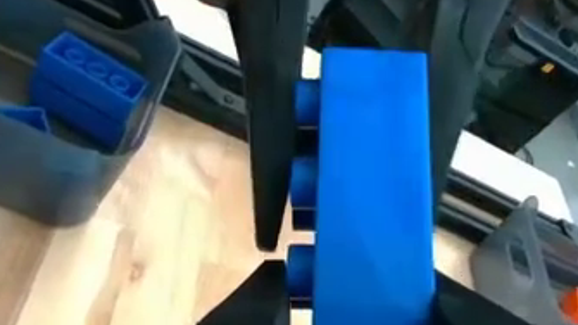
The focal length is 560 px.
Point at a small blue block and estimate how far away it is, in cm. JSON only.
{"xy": [78, 66], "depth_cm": 35.8}
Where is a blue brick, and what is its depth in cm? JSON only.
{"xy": [68, 108], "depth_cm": 36.9}
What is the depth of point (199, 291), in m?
0.365
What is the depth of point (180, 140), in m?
0.436
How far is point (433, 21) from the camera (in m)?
0.115
